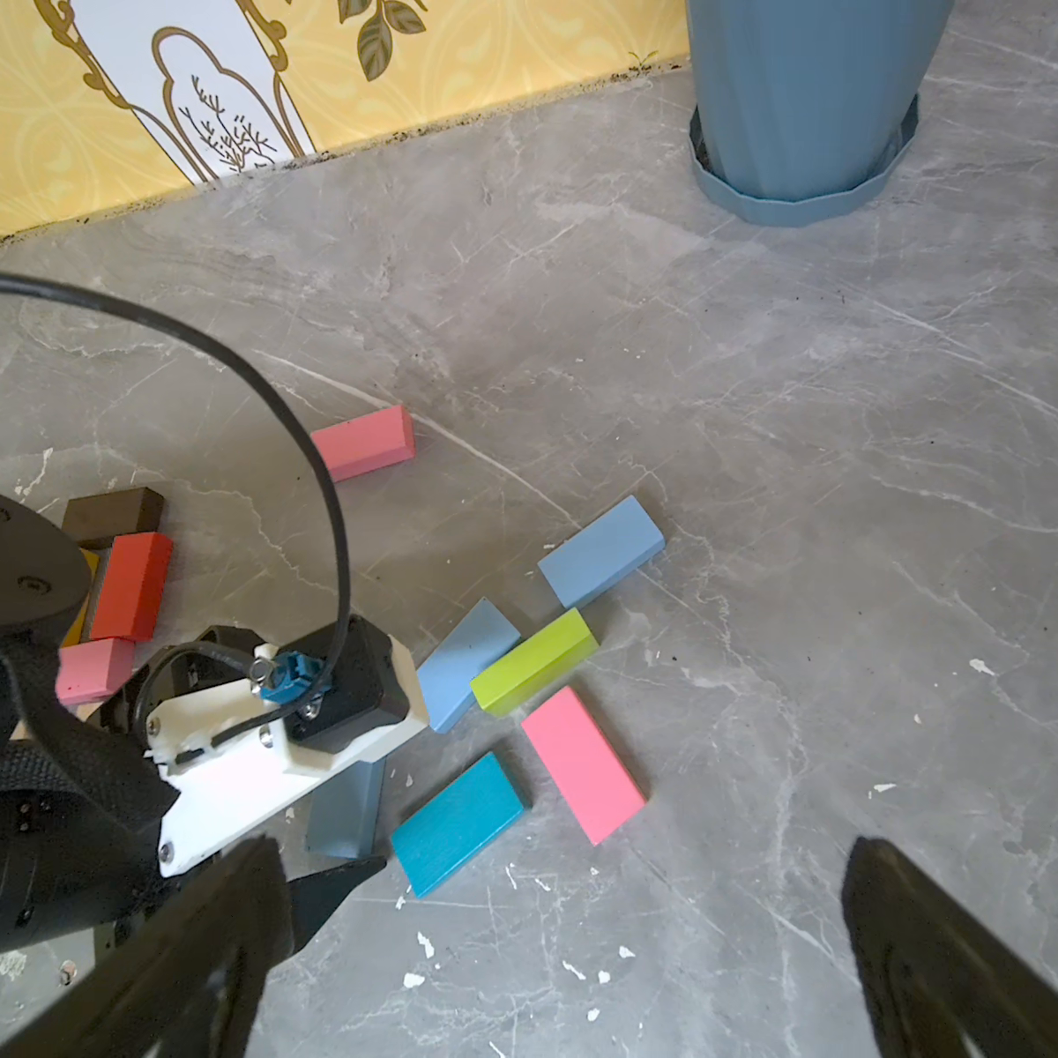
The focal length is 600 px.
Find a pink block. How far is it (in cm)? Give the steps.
Position in the image: (582, 762)
Edges: (555, 782), (610, 746)
Apparent size = √((610 - 555)² + (782 - 746)²) = 66 px
Physical size ≈ 2.9 cm
Distance = focal length × physical size / apparent size = 600 × 2.9 / 66 = 26.4 cm
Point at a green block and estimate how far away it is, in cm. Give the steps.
Position in the image: (564, 641)
Edges: (480, 703), (588, 627)
Apparent size = √((588 - 480)² + (703 - 627)²) = 132 px
Physical size ≈ 5.9 cm
Distance = focal length × physical size / apparent size = 600 × 5.9 / 132 = 26.8 cm
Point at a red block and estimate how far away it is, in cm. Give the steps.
Position in the image: (130, 597)
Edges: (120, 637), (143, 534)
Apparent size = √((143 - 120)² + (637 - 534)²) = 106 px
Physical size ≈ 5.8 cm
Distance = focal length × physical size / apparent size = 600 × 5.8 / 106 = 32.8 cm
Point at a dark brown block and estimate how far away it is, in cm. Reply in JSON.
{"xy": [106, 516], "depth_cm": 37.2}
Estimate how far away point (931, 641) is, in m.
0.28
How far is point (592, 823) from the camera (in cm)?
26.0
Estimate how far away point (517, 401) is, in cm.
36.5
